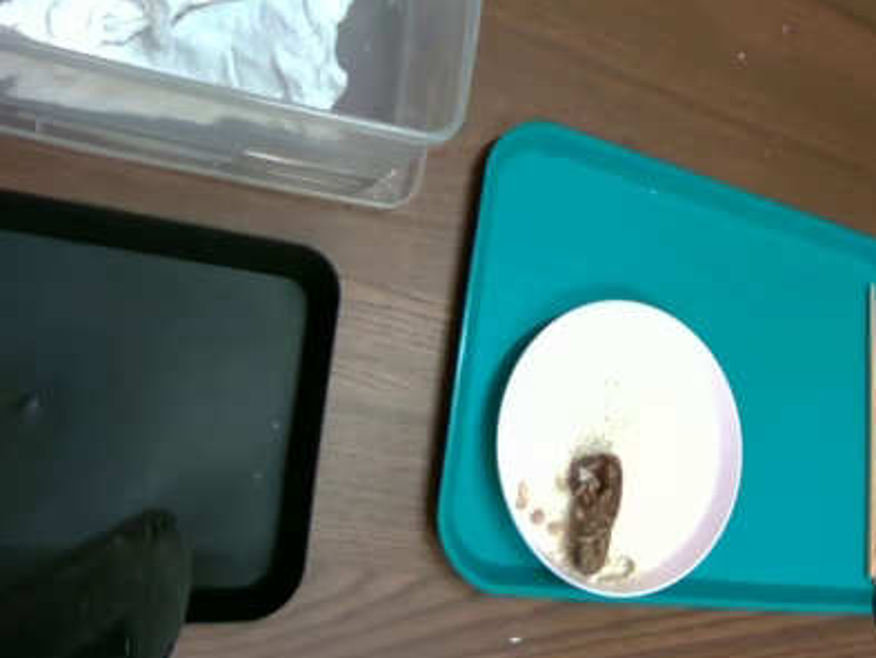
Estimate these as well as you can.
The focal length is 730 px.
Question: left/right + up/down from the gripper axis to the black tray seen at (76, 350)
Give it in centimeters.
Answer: 22.8cm to the left and 11.0cm down

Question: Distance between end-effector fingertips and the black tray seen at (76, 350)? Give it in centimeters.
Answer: roughly 34.6cm

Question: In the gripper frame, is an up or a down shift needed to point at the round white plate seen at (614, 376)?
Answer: down

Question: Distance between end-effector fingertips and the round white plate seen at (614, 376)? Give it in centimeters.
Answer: roughly 39.2cm

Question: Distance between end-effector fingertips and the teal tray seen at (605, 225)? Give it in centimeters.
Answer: roughly 42.9cm

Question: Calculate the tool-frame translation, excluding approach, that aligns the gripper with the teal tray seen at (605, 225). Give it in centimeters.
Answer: 4.9cm to the right and 11.1cm down

